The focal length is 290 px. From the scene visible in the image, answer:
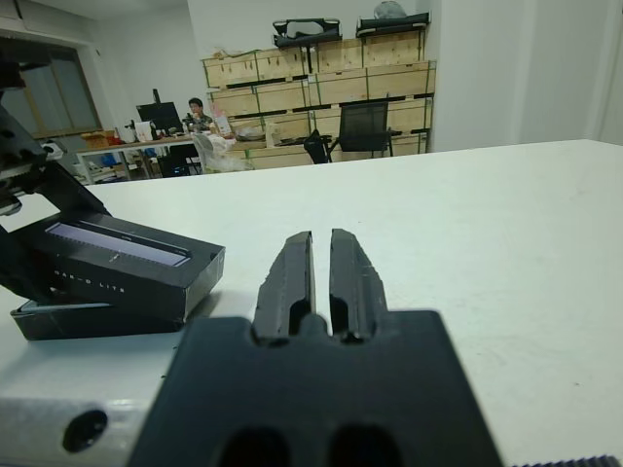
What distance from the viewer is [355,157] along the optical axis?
247.4 cm

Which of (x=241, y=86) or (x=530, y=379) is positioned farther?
(x=241, y=86)

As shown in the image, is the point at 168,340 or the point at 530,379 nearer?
the point at 530,379

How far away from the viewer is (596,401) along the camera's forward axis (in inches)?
4.40

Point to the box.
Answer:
(89, 320)

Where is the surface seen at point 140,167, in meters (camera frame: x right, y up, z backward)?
(-2.356, 1.065, -3.748)

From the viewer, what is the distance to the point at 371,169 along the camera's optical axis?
571 mm

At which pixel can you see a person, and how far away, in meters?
(198, 112), 3.115 meters

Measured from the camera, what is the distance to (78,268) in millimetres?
161

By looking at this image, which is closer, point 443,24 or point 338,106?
point 443,24

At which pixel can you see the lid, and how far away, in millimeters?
[127,255], 174 millimeters

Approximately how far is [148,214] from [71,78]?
18.494 feet

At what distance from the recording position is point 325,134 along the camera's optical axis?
2.622 meters

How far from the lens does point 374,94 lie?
7.967 feet

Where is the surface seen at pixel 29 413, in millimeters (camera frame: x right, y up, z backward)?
(-138, -77, -130)

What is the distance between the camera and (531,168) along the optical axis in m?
0.442

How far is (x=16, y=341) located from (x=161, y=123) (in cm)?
400.3

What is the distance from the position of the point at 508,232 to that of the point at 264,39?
121.90 inches

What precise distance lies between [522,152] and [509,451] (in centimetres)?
61.9

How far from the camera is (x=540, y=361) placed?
133 mm
